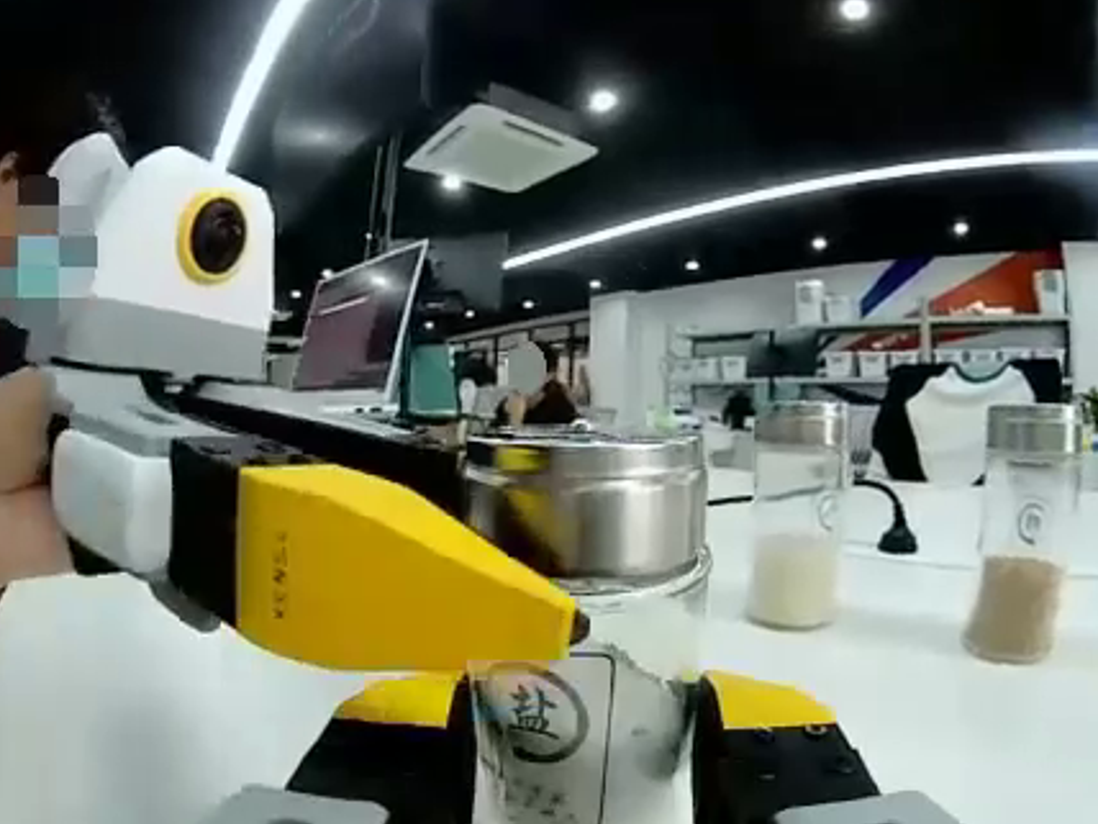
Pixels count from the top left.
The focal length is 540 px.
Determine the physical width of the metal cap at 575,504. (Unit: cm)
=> 2.3 centimeters
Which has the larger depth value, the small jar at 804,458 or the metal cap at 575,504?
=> The small jar
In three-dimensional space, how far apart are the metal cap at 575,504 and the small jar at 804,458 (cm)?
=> 20.8 centimeters
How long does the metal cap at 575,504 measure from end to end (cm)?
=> 4.1 centimeters
